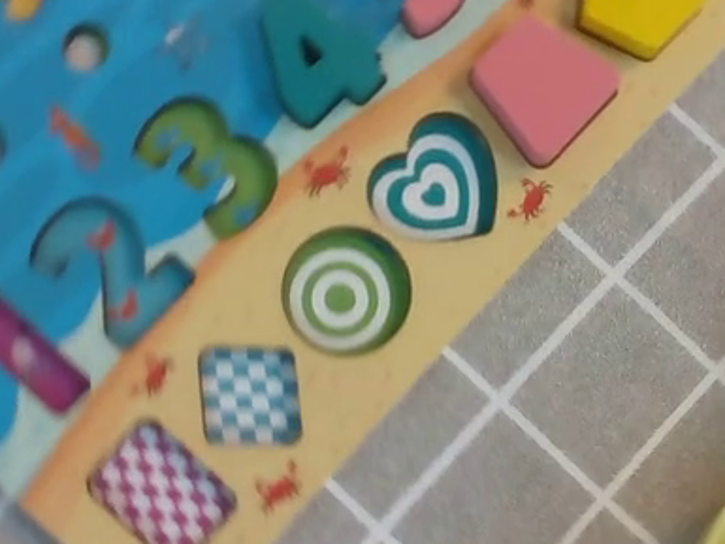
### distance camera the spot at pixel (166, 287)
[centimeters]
It's about 31.4 cm away.

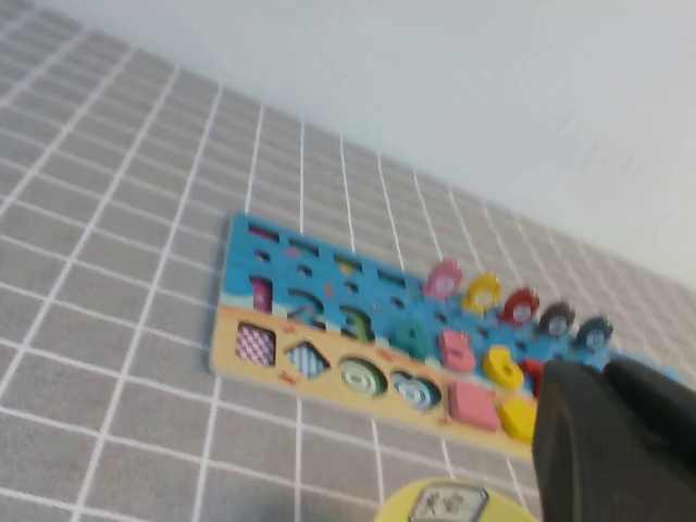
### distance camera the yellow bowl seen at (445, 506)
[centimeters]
It's about 29.8 cm away.

